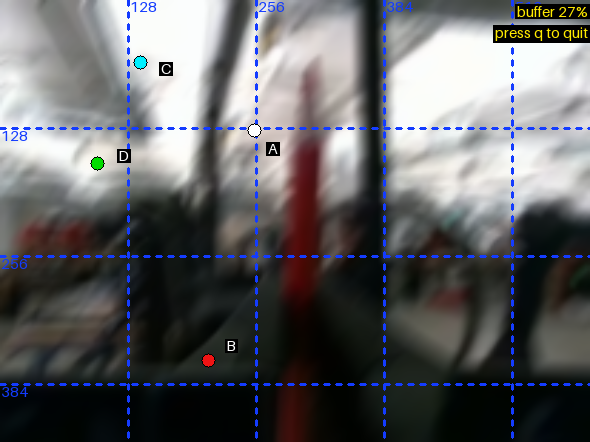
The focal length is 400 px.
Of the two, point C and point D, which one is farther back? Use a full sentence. Seen from the camera, of point C and point D the further one is point D.
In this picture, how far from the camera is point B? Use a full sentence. Point B is at a depth of 0.06 m.
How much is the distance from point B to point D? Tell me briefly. Straight-line distance, point B to point D: 5.51 m.
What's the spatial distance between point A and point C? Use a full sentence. The real-world distance between point A and point C is approximately 1.60 m.
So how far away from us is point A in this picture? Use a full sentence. The z-distance from the camera to point A is 4.88 m.
